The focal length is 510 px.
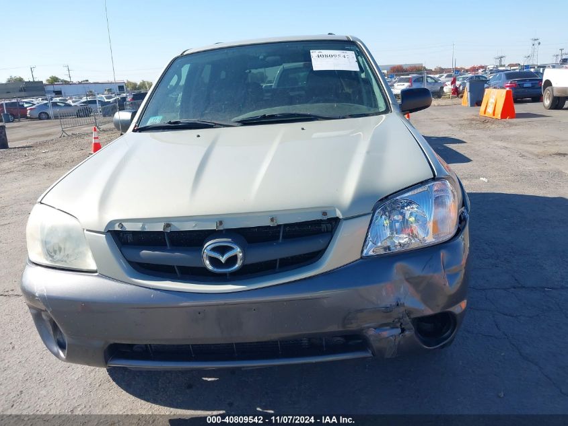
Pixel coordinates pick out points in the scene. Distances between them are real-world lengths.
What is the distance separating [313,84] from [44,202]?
1877 mm

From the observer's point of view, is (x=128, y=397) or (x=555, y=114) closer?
(x=128, y=397)

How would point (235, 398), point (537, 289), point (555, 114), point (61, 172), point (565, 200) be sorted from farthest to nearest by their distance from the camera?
point (555, 114) > point (61, 172) > point (565, 200) > point (537, 289) > point (235, 398)

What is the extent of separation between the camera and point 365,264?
6.54 feet

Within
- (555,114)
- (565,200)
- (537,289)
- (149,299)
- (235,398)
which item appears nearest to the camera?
(149,299)

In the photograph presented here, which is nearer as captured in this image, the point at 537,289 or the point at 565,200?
the point at 537,289

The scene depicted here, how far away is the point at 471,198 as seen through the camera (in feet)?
18.8

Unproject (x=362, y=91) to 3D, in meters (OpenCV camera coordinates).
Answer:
(0.53, -0.81, 3.40)

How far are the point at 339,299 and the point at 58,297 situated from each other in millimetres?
1152

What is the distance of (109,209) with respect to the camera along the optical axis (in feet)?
7.04

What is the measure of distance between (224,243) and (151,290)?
13.8 inches

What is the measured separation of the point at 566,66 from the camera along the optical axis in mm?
18679

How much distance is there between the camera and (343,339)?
206cm

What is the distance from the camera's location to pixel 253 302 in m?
1.95

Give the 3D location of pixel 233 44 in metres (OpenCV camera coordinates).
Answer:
(-0.39, -1.29, 3.90)

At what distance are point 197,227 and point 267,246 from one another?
0.95ft

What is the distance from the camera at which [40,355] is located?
3009 millimetres

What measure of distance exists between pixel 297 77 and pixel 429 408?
2.22 m

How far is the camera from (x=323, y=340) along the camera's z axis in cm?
206

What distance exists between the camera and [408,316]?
202 cm

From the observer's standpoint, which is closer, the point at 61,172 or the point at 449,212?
the point at 449,212

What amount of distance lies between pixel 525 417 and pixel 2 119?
3984cm

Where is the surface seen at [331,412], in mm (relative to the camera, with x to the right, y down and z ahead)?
(220, 929, 2356)
